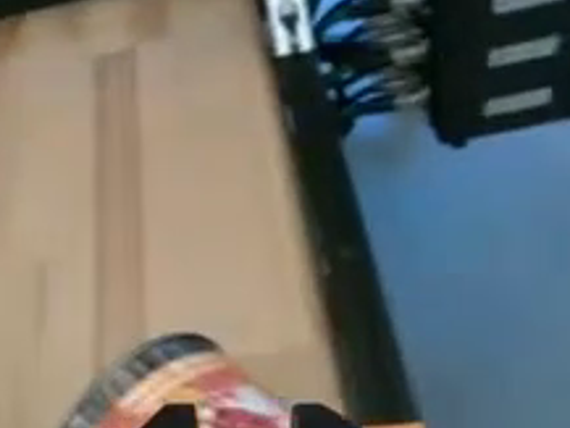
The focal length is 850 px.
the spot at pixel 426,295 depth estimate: 55.5 inches
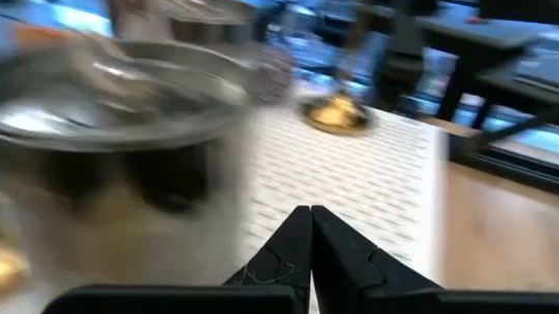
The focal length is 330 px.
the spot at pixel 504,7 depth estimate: 11.7 inches
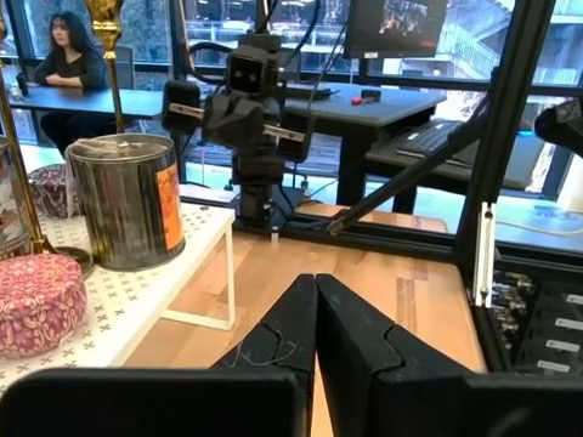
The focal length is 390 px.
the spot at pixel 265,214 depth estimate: 27.6 inches
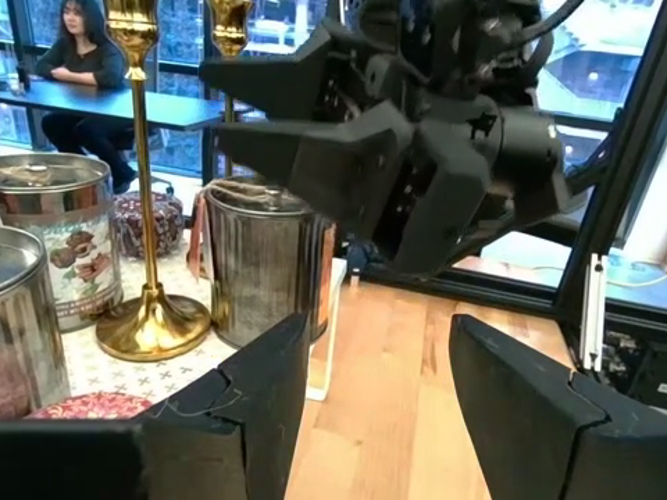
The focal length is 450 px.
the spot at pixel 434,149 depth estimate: 7.3 inches
